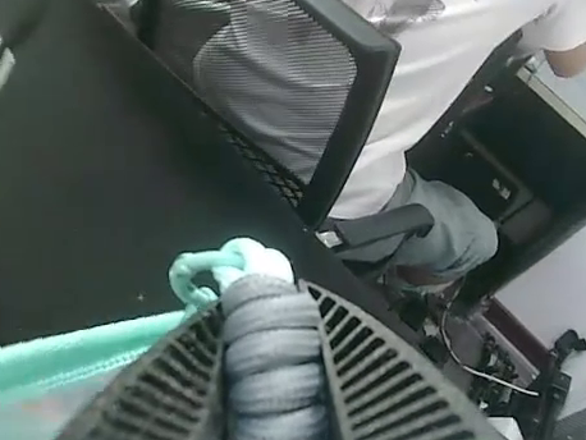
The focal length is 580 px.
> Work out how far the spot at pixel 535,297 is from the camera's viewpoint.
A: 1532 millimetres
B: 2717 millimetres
A
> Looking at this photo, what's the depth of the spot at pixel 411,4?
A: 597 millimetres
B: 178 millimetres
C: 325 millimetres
A
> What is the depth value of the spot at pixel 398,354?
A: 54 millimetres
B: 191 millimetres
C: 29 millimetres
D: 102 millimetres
D
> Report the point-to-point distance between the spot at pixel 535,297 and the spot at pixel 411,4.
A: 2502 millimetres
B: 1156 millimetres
B
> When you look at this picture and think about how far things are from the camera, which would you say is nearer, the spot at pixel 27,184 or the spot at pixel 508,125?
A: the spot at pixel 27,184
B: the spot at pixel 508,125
A
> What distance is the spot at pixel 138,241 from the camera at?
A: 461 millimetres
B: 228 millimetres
A
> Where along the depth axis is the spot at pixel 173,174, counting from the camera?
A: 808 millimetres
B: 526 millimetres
B
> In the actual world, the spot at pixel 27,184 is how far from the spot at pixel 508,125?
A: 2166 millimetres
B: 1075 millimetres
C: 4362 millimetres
B
